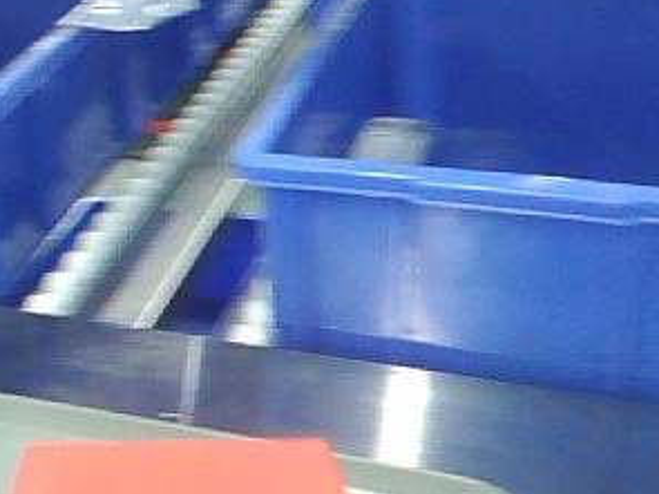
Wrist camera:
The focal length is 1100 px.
Verify: the spot at pixel [581, 287] has smaller depth from the camera than the spot at pixel [559, 50].
=> yes
Nearer to camera: the spot at pixel [193, 43], or the spot at pixel [635, 448]?
=> the spot at pixel [635, 448]
which is deeper the spot at pixel [273, 338] or the spot at pixel [505, 36]
=> the spot at pixel [505, 36]
In three-dimensional space, how far apart are the spot at pixel [193, 43] and the spot at pixel [273, 338], in cm? No need to be exact.
=> around 58cm
What depth does the camera see the spot at pixel [148, 68] at, in cm? No need to be exact.
=> around 113cm
Find the real distance, not the image one, between the spot at pixel [635, 448] and the spot at pixel [148, 68]. Report lengths in cm. No need to be exact.
=> around 66cm
